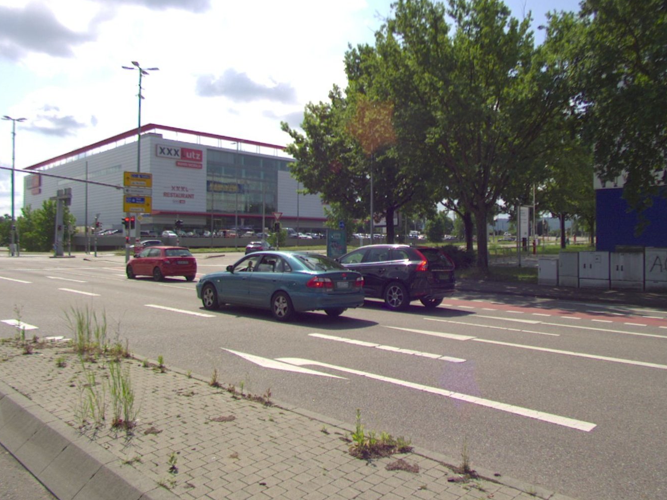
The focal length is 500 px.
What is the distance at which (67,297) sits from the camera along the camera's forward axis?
14456 mm

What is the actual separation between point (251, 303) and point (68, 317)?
3660 millimetres

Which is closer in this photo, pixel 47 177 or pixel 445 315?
pixel 445 315

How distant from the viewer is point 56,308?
1218 centimetres

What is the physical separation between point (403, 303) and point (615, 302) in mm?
8533

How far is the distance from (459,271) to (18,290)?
1410cm

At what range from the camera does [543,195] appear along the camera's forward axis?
53.0 meters

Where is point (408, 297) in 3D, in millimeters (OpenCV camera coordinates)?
(1851, 1124, 12185)

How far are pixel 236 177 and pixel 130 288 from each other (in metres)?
39.9

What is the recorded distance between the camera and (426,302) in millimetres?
12000

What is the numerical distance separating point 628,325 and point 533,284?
10.7 meters

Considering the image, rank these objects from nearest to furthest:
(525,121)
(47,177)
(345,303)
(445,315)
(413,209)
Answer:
(345,303)
(445,315)
(525,121)
(47,177)
(413,209)

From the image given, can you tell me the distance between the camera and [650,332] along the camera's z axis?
32.0ft

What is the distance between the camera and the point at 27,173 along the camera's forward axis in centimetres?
3169

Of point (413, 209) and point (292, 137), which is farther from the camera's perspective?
point (413, 209)

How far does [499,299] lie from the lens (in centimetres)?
1701

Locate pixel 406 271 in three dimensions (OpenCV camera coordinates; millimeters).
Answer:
(1811, 497, 12259)

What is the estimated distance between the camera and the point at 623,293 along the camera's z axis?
1838 cm

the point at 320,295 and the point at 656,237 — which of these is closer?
the point at 320,295

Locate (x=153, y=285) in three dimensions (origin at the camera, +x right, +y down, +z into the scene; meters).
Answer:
(-7.09, 1.35, 20.21)

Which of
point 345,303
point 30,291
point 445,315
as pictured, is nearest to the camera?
point 345,303

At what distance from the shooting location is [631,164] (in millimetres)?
20071

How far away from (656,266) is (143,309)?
56.9ft
